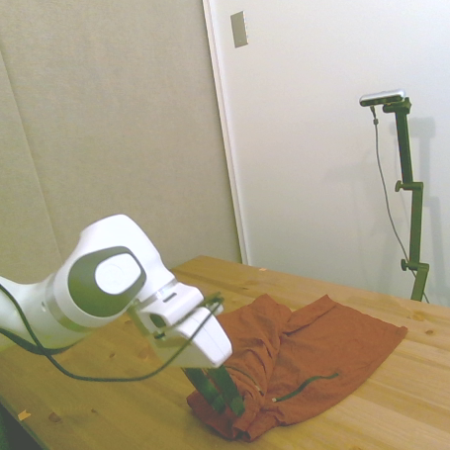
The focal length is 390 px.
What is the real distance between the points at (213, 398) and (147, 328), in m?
0.166
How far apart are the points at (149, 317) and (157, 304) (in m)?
0.021
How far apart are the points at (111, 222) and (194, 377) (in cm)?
27.3
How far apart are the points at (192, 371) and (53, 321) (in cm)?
22.8
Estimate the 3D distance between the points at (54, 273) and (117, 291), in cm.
8.4
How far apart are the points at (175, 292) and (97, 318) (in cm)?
11.7
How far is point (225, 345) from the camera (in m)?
0.516
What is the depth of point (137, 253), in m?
0.546
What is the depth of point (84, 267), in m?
0.462
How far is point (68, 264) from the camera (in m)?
0.469
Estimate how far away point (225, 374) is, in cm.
56.5
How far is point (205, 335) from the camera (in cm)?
50.7
